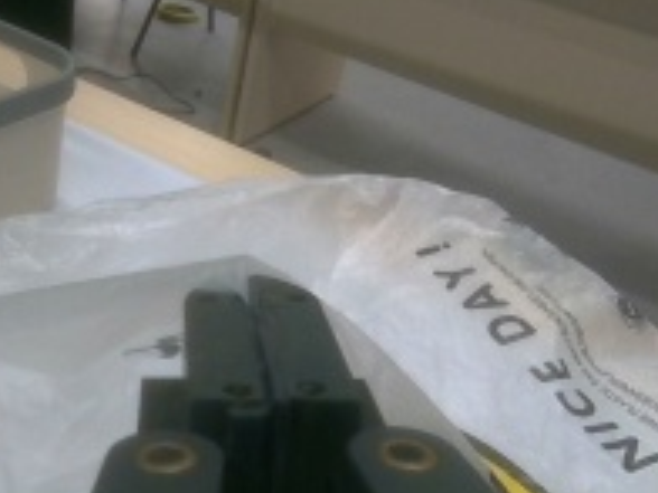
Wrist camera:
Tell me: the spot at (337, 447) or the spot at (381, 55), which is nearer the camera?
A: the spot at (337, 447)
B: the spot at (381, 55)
A: the spot at (337, 447)
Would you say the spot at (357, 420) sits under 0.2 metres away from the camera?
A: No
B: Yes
B: Yes
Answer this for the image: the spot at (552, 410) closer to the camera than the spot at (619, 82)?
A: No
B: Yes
B: Yes
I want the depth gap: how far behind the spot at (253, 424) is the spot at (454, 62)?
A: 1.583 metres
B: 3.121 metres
A: 1.583 metres
